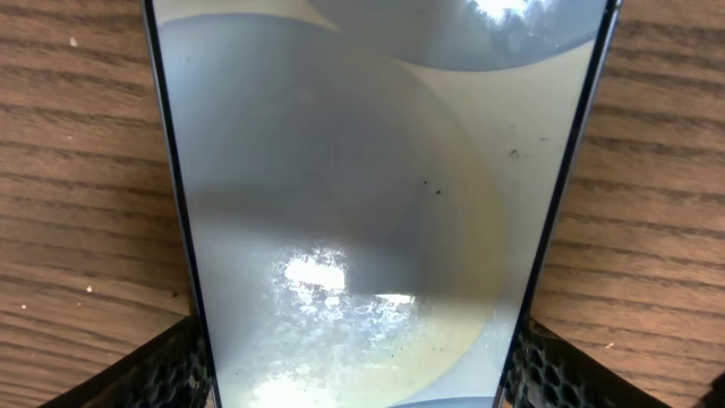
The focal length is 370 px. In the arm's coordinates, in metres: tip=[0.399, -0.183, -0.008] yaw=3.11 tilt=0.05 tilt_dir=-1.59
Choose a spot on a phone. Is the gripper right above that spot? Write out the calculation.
Phone: at (374, 119)
Going straight down, the gripper lands at: (359, 335)
Error right in the image: about 0.002 m
Error up in the image: about 0.056 m
Image right, in the arm's axes = (cos(yaw), sin(yaw)) = (cos(3.11), sin(3.11)) = (-1.000, 0.032)
Image up, in the arm's axes = (-sin(yaw), cos(yaw)) = (-0.032, -1.000)
Move = error right * image right + error up * image up = 0.002 * (-1.000, 0.032) + 0.056 * (-0.032, -1.000) = (-0.004, -0.056) m
Goal = tip + move = (0.399, -0.183) + (-0.004, -0.056) = (0.395, -0.239) m
Distance to move = sqrt((-0.004)^2 + (-0.056)^2) = 0.056 m
Lined up (within 0.02 m)? 0.056 >= 0.02, so no
